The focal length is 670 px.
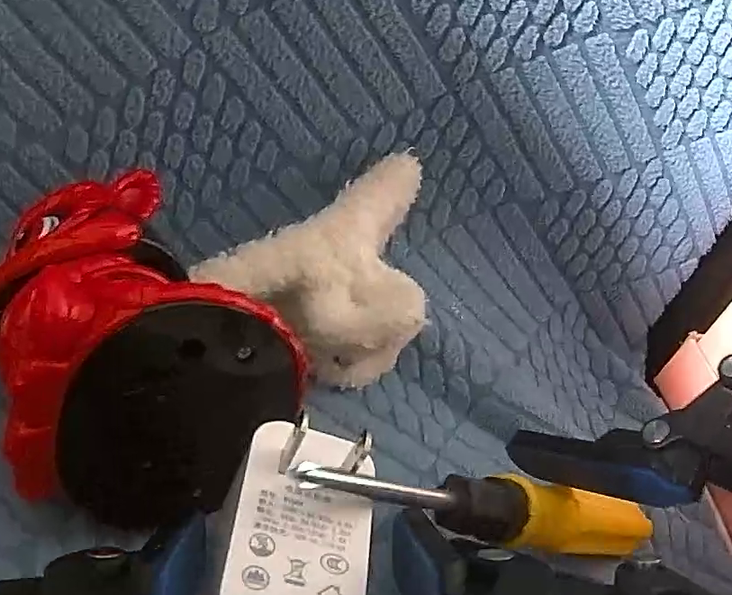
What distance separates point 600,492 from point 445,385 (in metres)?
0.09

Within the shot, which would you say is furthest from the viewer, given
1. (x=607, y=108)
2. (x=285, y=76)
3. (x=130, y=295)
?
(x=607, y=108)

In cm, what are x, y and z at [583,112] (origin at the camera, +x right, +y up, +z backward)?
(8.3, 7.2, -24.5)

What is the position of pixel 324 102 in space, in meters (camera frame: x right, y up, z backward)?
(-0.013, 0.067, -0.228)

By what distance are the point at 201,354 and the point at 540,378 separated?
6.78 inches

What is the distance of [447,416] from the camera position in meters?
0.25

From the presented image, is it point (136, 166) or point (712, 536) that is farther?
point (712, 536)

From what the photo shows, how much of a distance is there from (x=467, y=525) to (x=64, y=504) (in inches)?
4.19

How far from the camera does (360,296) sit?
0.728 feet

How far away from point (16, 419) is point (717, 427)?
0.556 feet

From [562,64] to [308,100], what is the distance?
0.09 meters

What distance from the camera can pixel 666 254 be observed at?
0.29 metres

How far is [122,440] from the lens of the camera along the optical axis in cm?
14.4

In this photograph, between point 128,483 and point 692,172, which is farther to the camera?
point 692,172

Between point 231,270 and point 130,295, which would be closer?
point 130,295

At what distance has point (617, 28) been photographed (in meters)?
0.22

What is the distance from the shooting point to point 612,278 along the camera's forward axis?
0.30 meters

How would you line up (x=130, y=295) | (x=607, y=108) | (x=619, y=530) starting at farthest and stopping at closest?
1. (x=607, y=108)
2. (x=619, y=530)
3. (x=130, y=295)

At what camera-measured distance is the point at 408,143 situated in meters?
0.25

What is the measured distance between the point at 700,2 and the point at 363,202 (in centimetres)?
15.1

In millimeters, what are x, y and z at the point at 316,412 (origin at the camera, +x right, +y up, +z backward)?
(-16, -38, -224)

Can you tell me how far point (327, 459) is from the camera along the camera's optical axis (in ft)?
0.46

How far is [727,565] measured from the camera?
249mm
